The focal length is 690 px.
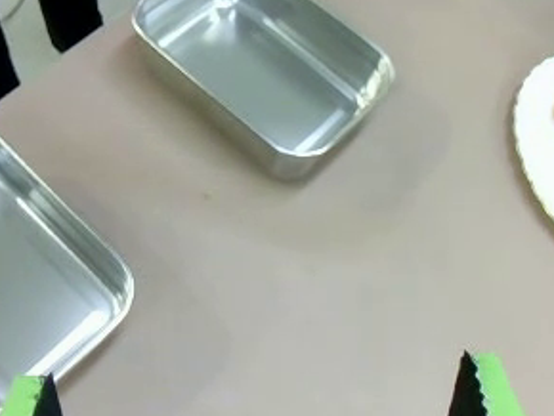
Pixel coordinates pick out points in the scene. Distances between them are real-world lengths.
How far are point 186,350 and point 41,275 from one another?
0.362 ft

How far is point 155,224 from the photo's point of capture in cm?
48.3

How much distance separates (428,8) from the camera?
621 mm

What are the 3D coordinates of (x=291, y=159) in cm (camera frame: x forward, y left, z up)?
(47.0, -1.0, 3.3)

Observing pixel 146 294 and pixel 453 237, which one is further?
pixel 453 237

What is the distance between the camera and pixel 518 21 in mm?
638

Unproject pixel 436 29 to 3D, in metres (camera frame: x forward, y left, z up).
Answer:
(0.612, -0.148, 0.162)

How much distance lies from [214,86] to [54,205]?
0.555ft

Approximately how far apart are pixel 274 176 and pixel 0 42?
915 mm

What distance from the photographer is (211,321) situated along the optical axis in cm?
46.1

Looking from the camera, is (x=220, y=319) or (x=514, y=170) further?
(x=514, y=170)

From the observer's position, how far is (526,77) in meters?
0.61

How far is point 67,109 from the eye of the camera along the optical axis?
507mm

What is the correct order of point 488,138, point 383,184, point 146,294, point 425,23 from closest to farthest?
point 146,294
point 383,184
point 488,138
point 425,23

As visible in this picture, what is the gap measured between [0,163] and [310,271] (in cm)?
22.8

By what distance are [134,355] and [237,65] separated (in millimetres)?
244

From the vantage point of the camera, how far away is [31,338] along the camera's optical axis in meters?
0.43

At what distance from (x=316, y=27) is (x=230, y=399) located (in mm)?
292

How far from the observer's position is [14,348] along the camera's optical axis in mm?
424

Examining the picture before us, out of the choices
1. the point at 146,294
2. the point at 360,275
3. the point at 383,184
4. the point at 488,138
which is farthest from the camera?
the point at 488,138

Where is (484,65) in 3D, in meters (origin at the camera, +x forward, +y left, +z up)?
(0.603, -0.190, 0.128)

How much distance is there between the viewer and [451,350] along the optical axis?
482mm

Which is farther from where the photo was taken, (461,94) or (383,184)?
(461,94)
